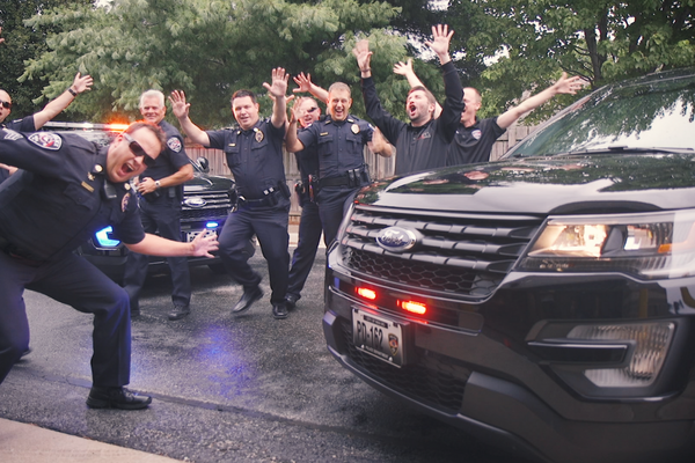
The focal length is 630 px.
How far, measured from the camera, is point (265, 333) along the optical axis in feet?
15.6

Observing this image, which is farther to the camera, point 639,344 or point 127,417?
point 127,417

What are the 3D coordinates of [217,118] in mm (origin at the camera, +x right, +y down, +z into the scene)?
(-3188, -2763, 15523)

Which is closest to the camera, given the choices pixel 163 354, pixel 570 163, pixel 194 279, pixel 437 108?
pixel 570 163

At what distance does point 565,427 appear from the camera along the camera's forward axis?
189 centimetres

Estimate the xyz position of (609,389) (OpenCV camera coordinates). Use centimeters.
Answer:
(76, 46, 184)

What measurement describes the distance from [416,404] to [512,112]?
10.1ft

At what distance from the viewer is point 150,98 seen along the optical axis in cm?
538

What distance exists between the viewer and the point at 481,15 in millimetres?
12562

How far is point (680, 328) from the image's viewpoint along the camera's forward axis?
1.75 meters

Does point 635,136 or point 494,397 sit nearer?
point 494,397

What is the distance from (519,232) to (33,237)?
217cm

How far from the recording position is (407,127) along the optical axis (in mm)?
4836

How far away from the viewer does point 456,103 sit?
4.35 metres

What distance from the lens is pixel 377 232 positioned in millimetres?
2551

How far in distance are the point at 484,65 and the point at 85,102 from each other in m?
9.64

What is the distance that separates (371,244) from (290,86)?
1168cm

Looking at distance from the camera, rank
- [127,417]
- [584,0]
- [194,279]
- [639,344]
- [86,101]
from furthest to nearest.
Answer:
[86,101]
[584,0]
[194,279]
[127,417]
[639,344]

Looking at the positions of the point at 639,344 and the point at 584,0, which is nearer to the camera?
the point at 639,344

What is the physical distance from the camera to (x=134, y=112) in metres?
14.3

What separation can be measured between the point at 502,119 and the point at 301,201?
6.30 feet

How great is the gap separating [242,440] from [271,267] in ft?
7.96

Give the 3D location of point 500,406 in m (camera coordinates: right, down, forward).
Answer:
(0.48, 0.55, 1.99)
